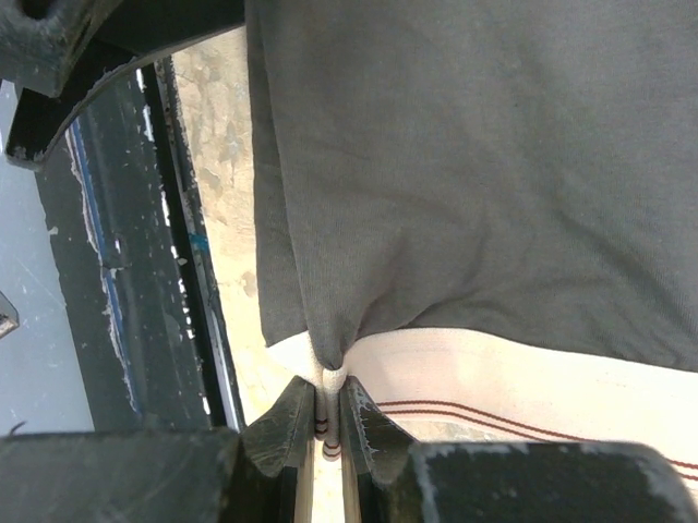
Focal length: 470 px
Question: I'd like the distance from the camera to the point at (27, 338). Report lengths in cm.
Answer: ~34.2 cm

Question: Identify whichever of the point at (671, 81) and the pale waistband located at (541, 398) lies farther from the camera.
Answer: the pale waistband located at (541, 398)

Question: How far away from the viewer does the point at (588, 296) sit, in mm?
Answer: ~161 mm

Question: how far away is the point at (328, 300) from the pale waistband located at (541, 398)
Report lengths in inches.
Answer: ~3.7 in

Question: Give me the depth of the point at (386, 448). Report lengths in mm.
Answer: ~83 mm

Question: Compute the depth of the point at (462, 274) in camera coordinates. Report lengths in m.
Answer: ~0.175 m

